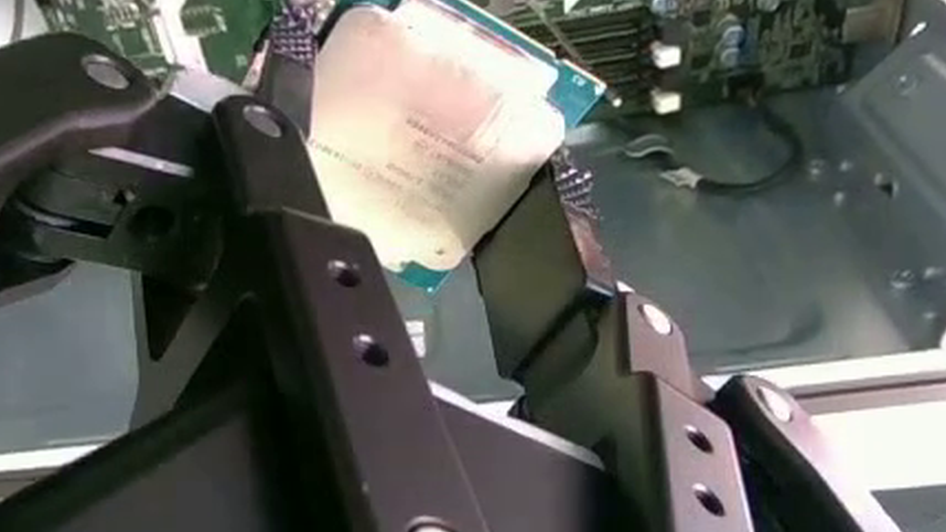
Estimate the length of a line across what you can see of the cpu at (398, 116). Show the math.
Real size ~ 4.0 cm
Endpoints: (314, 65), (521, 191)
Apparent size = sqrt((521 - 314)**2 + (191 - 65)**2) = 242 px
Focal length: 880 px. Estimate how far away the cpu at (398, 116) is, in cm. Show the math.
Distance from the camera = focal length * real size / apparent size = 880 * 4.0 / 242 = 14.5 cm
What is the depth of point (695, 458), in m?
0.089
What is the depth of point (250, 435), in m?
0.072
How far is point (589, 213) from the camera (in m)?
0.142
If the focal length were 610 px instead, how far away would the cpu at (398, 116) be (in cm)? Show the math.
Distance from the camera = focal length * real size / apparent size = 610 * 4.0 / 242 = 10.1 cm
